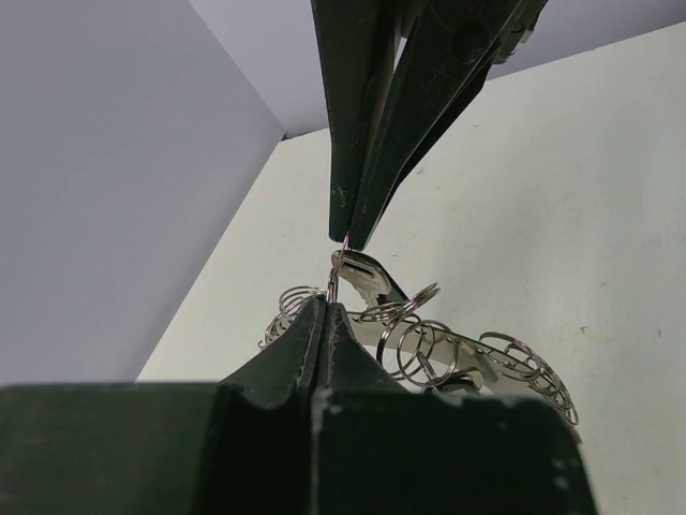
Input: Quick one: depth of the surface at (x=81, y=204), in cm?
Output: 60 cm from the camera.
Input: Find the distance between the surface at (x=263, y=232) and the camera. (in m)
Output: Close to 0.71 m.
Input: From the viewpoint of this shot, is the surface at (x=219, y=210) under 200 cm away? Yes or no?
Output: Yes
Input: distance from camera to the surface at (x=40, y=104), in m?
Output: 0.56 m from the camera.
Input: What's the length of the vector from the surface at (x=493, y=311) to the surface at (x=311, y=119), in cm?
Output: Roughly 64 cm in a straight line.
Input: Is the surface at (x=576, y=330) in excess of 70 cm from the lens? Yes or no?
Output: No
